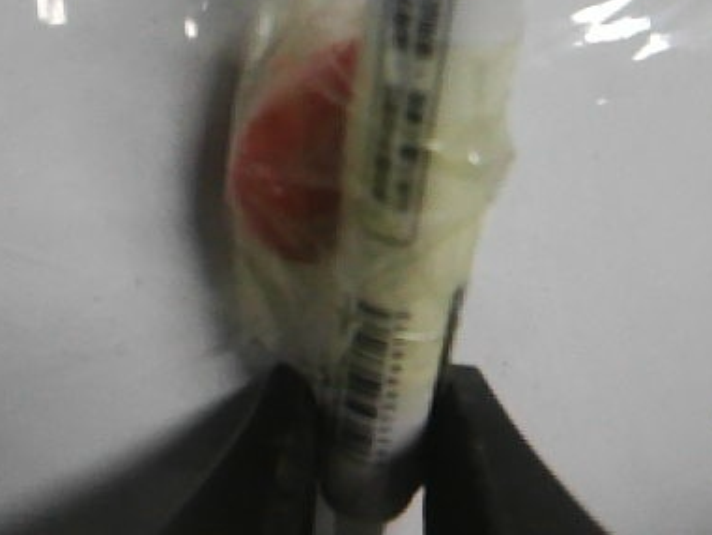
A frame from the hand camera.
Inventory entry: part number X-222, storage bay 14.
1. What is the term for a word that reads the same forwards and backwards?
A palindrome
2. Find the depth of the point at [415, 100]. I need it in millimeters. A rough figure will do.
83
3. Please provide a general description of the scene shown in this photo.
A dark gripper is positioned around a pale yellow plastic-wrapped item that bears a red patch and a printed barcode. The background is a plain greyish-white surface with bright reflections near the top, and the image is rather blurry.
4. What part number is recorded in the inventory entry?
The recorded part number is X-222.
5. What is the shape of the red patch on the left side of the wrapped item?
The red patch has a rounded, roughly semicircular shape.
6. Need depth of the spot at [243, 146] from the camera. I need it in millimeters. A rough figure will do.
97
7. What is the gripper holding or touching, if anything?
A pale, plastic-wrapped package
8. How far is the spot at [376, 204] from where the picture was taken? I need it in millimeters. A rough figure will do.
90
9. For this image, determine the depth of the spot at [14, 77]. I need it in millimeters. A rough figure will do.
100
